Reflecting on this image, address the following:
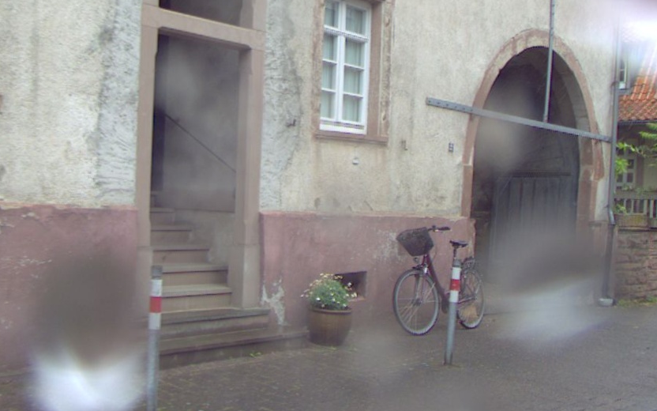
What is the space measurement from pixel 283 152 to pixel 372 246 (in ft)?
5.60

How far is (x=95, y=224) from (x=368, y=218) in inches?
143

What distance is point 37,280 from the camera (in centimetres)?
562

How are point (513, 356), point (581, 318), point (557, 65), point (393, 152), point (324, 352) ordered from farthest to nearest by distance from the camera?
point (557, 65)
point (581, 318)
point (393, 152)
point (513, 356)
point (324, 352)

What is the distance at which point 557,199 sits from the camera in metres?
13.7

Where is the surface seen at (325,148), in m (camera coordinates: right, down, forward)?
(-0.05, -0.58, 8.29)

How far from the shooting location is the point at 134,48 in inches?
249

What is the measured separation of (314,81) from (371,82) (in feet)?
3.46

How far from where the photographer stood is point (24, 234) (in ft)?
18.2

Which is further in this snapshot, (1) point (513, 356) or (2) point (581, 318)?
(2) point (581, 318)

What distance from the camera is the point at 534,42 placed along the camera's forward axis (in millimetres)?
12186

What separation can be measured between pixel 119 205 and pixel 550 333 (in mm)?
5235

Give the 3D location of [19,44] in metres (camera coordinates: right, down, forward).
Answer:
(-2.30, -1.16, 5.54)

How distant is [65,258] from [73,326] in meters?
0.54

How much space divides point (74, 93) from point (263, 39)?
2.31 meters

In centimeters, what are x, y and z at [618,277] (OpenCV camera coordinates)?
(489, 119, 1432)

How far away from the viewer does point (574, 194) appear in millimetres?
13456

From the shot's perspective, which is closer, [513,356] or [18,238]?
[18,238]

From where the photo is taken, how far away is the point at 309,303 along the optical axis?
25.3 ft

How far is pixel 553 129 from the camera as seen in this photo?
1374 centimetres

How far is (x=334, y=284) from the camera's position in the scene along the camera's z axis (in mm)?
7743

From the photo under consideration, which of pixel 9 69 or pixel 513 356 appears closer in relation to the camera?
pixel 9 69

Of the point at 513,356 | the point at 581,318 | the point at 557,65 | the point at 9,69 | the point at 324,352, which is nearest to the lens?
the point at 9,69
